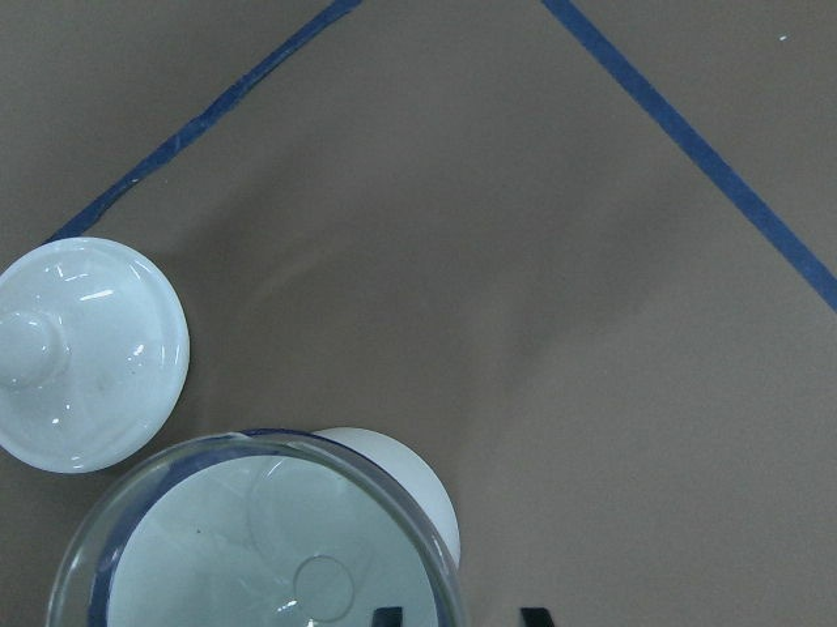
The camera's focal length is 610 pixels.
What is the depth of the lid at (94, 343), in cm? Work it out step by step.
True size ≈ 10.5 cm
Edge pixels: (94, 238), (94, 469)
Apparent size = 469 - 238 = 231 px
Distance from the camera = focal length · true size / apparent size = 610 · 10.5 / 231 = 27.7 cm
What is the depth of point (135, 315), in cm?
26.9
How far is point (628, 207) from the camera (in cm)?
26.8
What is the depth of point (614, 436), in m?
0.259
